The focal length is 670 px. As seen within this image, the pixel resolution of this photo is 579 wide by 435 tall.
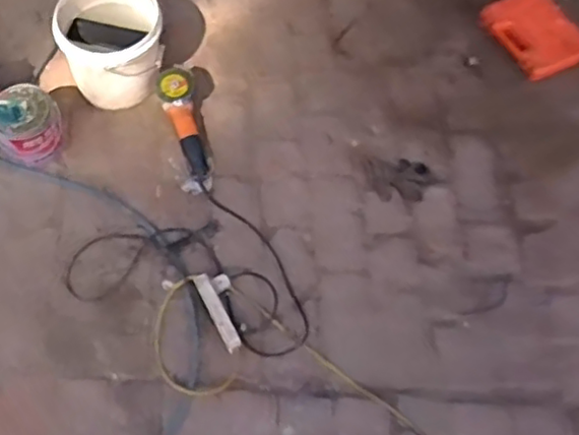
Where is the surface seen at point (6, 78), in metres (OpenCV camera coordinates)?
(-0.719, -0.352, 1.574)

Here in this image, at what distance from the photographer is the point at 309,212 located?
63.19 inches

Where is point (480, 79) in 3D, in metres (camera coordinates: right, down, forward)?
(0.470, -0.358, 1.799)

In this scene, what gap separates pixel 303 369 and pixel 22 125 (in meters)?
0.821

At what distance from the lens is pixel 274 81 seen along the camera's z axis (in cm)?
175.6

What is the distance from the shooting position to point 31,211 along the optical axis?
1.522 metres

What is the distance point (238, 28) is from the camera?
1.798m

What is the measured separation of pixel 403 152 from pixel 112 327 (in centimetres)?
82.1

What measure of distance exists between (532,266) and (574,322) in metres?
0.138

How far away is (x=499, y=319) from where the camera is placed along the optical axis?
155.6 cm

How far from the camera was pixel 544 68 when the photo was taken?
179.0 centimetres

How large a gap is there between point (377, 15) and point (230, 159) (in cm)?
60.4

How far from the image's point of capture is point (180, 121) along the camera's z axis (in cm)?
158.9

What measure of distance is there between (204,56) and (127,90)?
27.5 cm

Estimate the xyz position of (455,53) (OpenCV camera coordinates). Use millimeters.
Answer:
(429, -447, 1876)

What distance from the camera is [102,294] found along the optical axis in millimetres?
1481

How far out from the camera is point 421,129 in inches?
69.05

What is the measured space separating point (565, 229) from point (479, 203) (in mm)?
197
